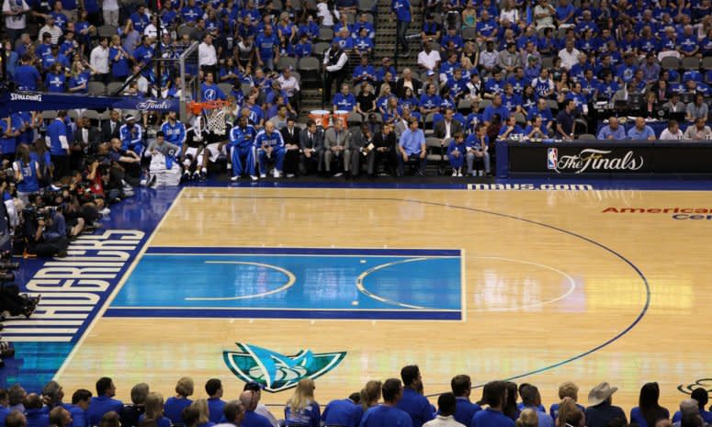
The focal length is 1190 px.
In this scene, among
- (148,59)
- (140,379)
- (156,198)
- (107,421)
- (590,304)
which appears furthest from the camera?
(148,59)

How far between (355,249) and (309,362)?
604 centimetres

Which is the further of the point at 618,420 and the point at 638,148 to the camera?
the point at 638,148

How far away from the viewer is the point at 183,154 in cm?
2883

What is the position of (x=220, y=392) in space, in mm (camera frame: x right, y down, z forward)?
(-1371, 1819, 12102)

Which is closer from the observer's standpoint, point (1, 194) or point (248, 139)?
point (1, 194)

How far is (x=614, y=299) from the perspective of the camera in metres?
19.4

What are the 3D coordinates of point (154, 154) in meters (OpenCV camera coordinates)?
(-4.74, -1.38, 28.08)

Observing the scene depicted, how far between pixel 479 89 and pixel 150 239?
1104 cm

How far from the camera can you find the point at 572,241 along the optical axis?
22828 mm

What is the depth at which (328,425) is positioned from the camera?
461 inches

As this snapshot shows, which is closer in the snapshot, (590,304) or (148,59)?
(590,304)

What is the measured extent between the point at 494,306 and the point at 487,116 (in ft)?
36.9

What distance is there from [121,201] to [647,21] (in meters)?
16.2

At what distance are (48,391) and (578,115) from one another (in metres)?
20.7

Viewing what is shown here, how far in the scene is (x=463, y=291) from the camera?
65.5 feet

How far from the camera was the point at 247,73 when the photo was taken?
104 ft

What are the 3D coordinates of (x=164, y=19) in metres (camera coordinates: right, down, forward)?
(-5.35, -5.43, 33.38)

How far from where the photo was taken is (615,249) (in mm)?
22281

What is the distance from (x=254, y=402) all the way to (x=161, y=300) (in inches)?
344

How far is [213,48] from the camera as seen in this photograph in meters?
32.1

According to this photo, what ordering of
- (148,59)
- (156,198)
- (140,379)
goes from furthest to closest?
(148,59), (156,198), (140,379)

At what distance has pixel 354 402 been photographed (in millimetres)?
11859
